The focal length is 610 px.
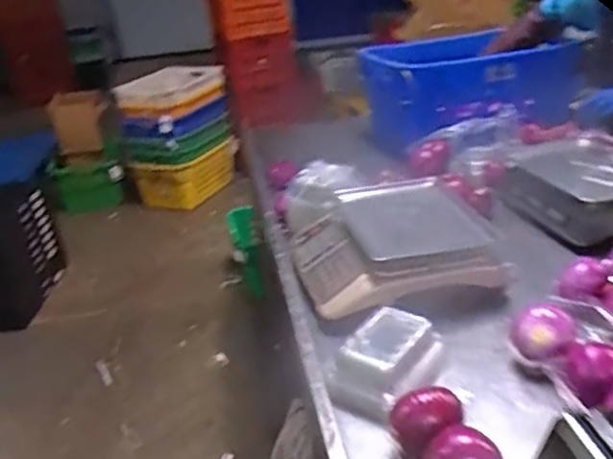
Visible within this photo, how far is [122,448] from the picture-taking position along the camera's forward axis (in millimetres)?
1901

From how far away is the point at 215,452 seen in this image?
1860 millimetres

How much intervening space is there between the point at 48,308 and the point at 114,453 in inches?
39.66

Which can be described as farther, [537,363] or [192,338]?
[192,338]

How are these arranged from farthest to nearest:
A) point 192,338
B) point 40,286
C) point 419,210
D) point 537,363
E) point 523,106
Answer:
point 40,286 → point 192,338 → point 523,106 → point 419,210 → point 537,363

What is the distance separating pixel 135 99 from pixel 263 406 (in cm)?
148.7

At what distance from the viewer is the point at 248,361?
7.217 feet

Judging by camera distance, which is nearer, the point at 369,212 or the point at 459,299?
the point at 459,299

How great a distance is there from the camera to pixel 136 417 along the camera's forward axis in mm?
2035

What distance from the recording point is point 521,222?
1.460 metres

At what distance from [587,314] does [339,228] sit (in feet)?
1.524

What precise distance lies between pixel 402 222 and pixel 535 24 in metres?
0.850

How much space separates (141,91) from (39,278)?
0.930 meters

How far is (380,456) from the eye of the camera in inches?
31.05

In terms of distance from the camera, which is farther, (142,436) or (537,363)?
(142,436)

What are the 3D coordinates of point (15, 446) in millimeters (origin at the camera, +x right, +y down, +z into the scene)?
(-894, 666, 1892)

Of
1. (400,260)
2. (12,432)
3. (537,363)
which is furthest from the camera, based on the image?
(12,432)

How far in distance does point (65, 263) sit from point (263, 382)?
1.228m

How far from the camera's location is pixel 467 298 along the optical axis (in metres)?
1.083

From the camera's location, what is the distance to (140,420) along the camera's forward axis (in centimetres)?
202.7

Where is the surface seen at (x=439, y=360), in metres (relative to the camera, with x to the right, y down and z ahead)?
(0.202, 0.199, 0.934)

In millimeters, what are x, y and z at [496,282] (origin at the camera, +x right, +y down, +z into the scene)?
(335, 94, 1084)

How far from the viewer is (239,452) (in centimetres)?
184.8
